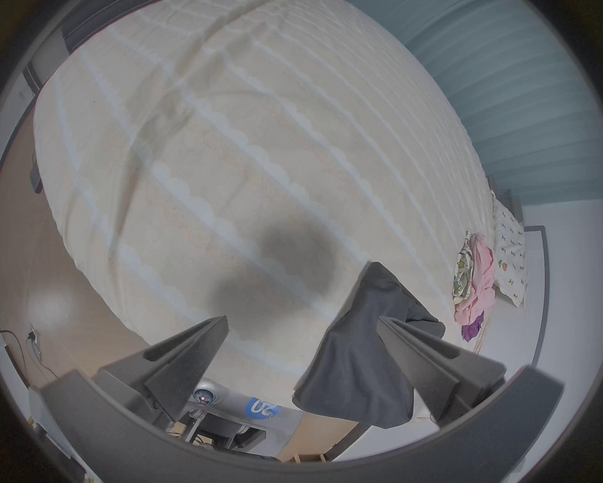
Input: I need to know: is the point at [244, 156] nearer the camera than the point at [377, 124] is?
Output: yes
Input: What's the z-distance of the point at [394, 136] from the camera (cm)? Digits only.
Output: 23.9
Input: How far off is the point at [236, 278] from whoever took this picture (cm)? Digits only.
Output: 13.9
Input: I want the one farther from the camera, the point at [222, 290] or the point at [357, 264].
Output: point at [357, 264]
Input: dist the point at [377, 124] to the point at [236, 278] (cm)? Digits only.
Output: 30.7
